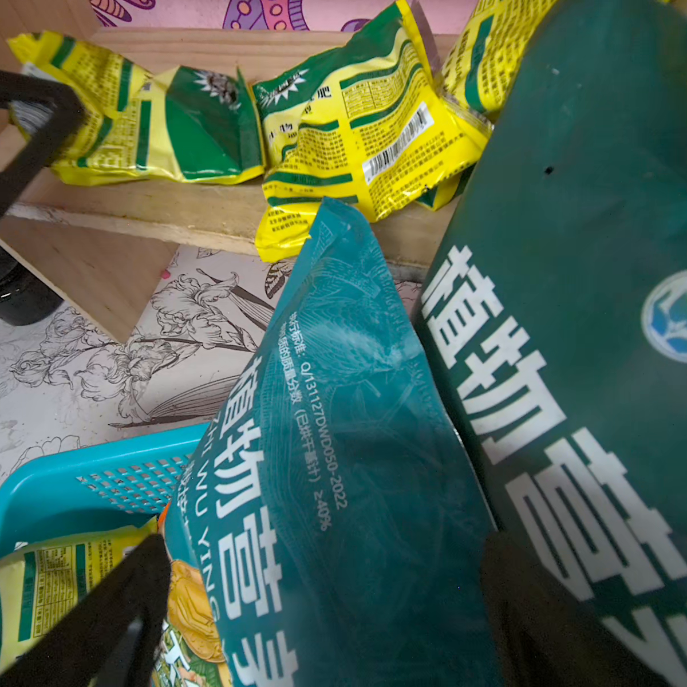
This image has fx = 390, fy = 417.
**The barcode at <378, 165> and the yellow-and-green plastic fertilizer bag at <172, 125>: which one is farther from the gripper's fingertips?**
yellow-and-green plastic fertilizer bag

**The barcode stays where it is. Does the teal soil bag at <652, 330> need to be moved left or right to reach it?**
left

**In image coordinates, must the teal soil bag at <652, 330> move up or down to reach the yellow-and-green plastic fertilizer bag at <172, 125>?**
up

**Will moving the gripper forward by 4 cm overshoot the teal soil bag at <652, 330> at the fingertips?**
yes

